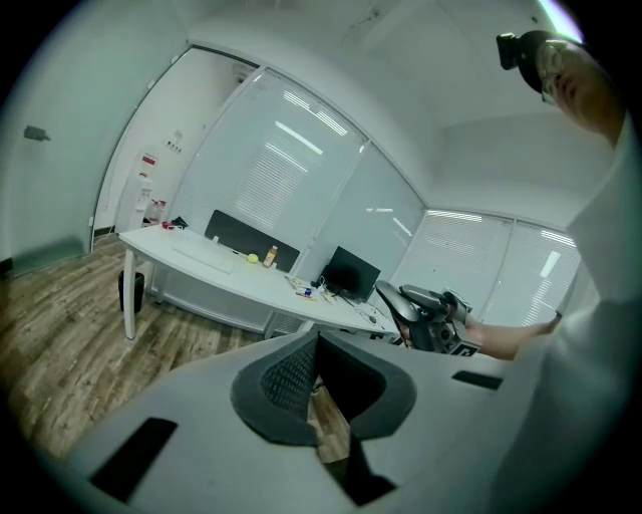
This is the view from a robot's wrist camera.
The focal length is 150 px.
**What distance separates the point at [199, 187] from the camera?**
about 86.7 cm

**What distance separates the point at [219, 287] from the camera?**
about 59.9 cm

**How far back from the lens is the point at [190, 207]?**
about 87.8 cm

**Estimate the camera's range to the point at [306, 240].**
about 125.8 cm

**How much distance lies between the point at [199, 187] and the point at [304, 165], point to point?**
about 81.1 cm

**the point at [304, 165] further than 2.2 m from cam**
no

